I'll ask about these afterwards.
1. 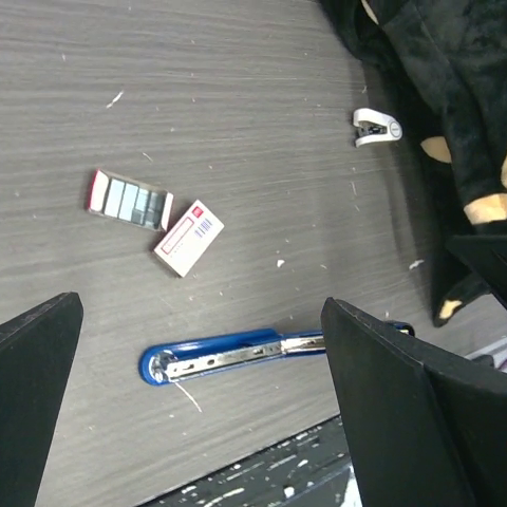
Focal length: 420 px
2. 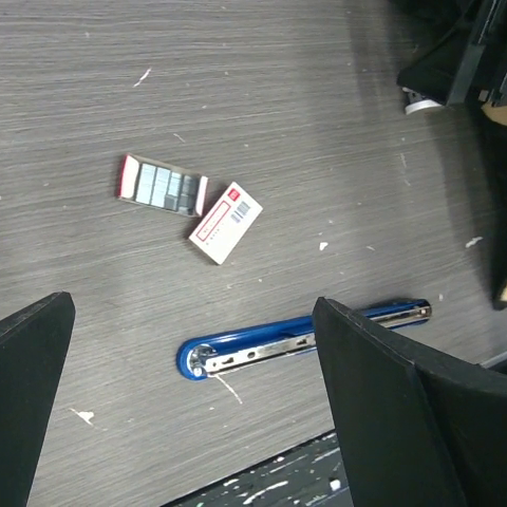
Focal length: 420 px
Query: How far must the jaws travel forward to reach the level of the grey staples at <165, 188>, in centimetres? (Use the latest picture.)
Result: About 19.2 centimetres
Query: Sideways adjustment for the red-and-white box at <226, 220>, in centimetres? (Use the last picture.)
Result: 2.7 centimetres right
